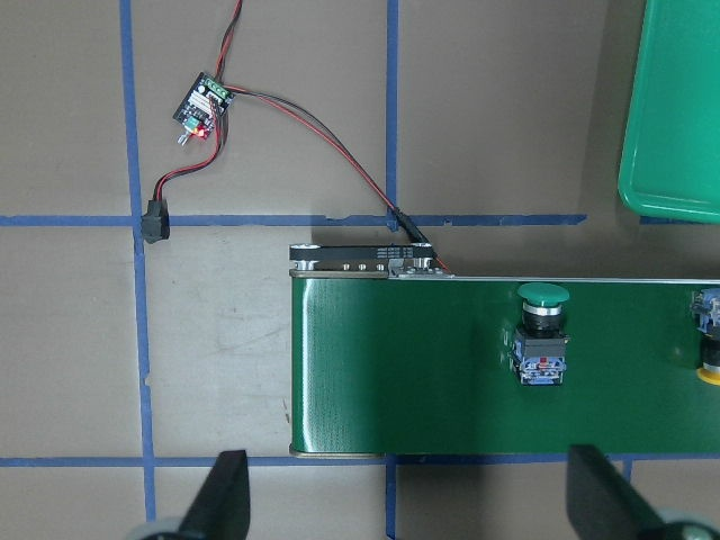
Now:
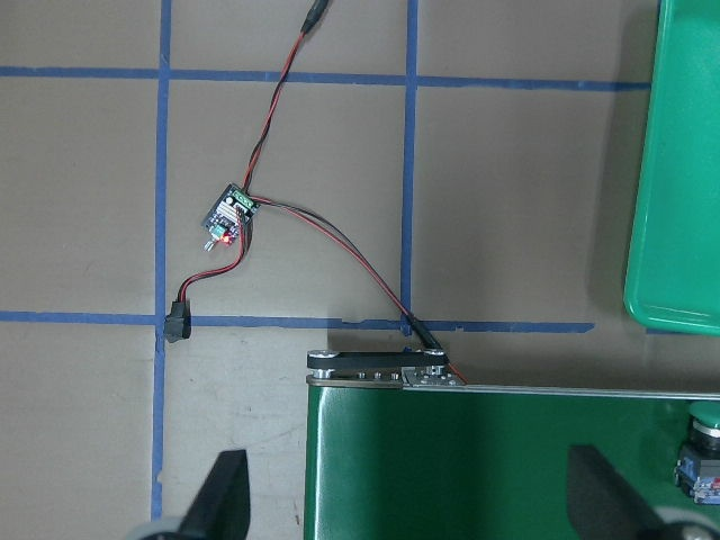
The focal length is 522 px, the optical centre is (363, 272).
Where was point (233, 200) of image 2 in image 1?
[205, 89]
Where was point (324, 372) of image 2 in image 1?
[307, 264]
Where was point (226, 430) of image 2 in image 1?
[212, 331]
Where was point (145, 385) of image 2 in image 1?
[126, 288]
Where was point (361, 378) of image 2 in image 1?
[346, 269]
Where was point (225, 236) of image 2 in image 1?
[200, 130]
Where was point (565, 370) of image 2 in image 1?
[556, 263]
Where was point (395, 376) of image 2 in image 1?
[381, 267]
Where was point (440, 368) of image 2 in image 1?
[427, 260]
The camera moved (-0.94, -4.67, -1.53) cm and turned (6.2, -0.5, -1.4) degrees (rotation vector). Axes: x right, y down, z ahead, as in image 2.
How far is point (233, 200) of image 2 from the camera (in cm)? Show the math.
Match in image 1: (205, 89)
Lens distortion: small
With the camera's turn undone = (205, 89) rotated by (-6.2, 0.5, 1.4) degrees = (219, 147)
Shift in y = 147 - 200 = -53 px
Pixels from centre = 147 - 272 = -125 px
Depth = (focal length · move down - pixels from centre · move ahead) / shift = (522 · (-4.67) - (-125) · (-1.53)) / (-53) = (-2437.74 - 191.25) / (-53) = -2628.99 / (-53) = 49.6 cm
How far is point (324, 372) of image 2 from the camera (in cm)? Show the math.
Match in image 1: (307, 264)
Lens distortion: small
With the camera's turn undone = (307, 264) rotated by (-6.2, 0.5, 1.4) degrees = (311, 319)
Shift in y = 319 - 372 = -53 px
Pixels from centre = 319 - 272 = 47 px
Depth = (focal length · move down - pixels from centre · move ahead) / shift = (522 · (-4.67) - 47 · (-1.53)) / (-53) = (-2437.74 - (-71.91)) / (-53) = -2365.83 / (-53) = 44.6 cm
